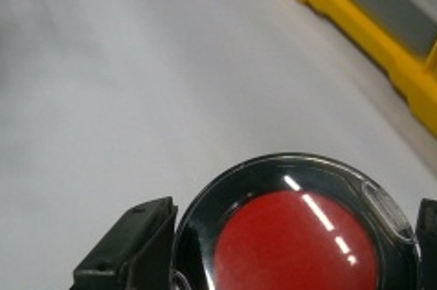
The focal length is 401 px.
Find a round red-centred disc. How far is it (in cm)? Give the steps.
Location: (294, 270)
Opposite edges: (215, 270), (377, 270)
Span in the image = 377 - 215 = 162 px
Physical span: about 3.2 cm
Depth = focal length * physical span / span in the image = 401 * 3.2 / 162 = 7.9 cm
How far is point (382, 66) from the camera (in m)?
0.29
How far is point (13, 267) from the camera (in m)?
0.22
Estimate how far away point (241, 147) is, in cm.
26.4
